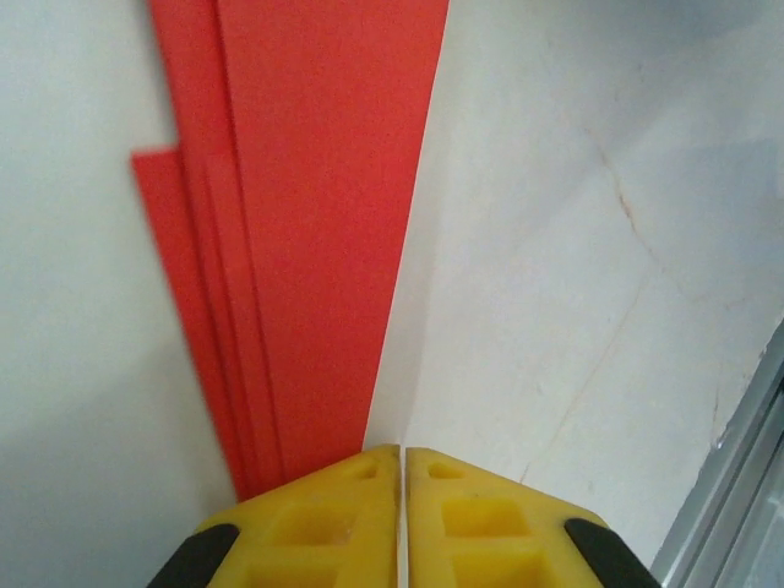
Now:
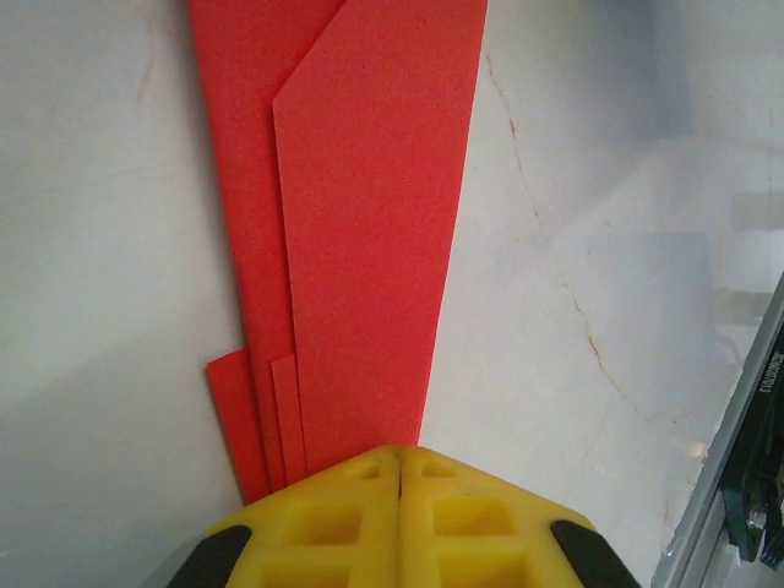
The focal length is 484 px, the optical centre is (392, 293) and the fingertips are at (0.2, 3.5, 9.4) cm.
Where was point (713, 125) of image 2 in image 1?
out of view
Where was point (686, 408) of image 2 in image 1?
[742, 294]
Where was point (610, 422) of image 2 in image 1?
[647, 294]
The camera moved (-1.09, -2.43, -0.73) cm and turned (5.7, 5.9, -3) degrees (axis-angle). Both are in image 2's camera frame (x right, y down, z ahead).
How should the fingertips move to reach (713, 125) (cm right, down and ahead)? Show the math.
Match in image 1: out of view, so can't triangulate
Depth ≈ 22.1 cm
Right of the camera ≈ 14.9 cm
Down from the camera ≈ -7.8 cm
From the fingertips = (right, down, depth) - fingertips = (14.9, -7.8, 22.1) - (0.2, 3.5, 9.4) = (14.7, -11.3, 12.7) cm
If I closed now, would that point be between the fingertips? no
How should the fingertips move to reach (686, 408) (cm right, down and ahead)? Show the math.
Match in image 1: (742, 294)
Lens distortion: small
Corrected for the turn = (742, 294) rotated by (-5.7, -5.9, 3) degrees = (671, 357)
Disparity in y = 357 - 408 = -51 px
Pixels from centre = 357 - 293 = 64 px
Depth = (focal length * move down - pixels from centre * move ahead) / disparity = (484 * (-2.43) - 64 * (-0.73)) / (-51) = (-1176.12 - (-46.72)) / (-51) = -1129.4 / (-51) = 22.1 cm
Right of the camera ≈ 13.6 cm
Down from the camera ≈ 5.4 cm
From the fingertips = (right, down, depth) - fingertips = (13.6, 5.4, 22.1) - (0.2, 3.5, 9.4) = (13.4, 1.9, 12.7) cm
If I closed now, would that point be between the fingertips? no
